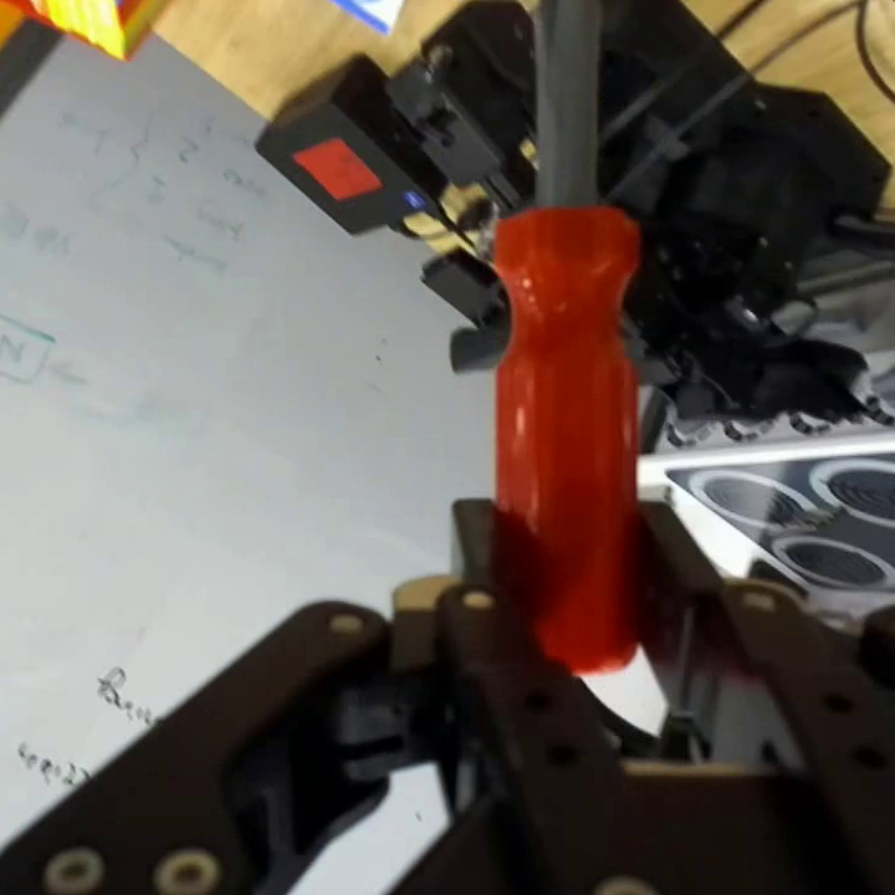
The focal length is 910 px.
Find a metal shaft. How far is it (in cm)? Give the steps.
Pixel: (567, 124)
Opposite edges: (536, 103), (597, 103)
Apparent size = 597 - 536 = 61 px
True size ≈ 1.1 cm
Depth = focal length · true size / apparent size = 910 · 1.1 / 61 = 16.4 cm
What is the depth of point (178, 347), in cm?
120.2
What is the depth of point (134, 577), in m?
1.144
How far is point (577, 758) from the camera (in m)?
0.088
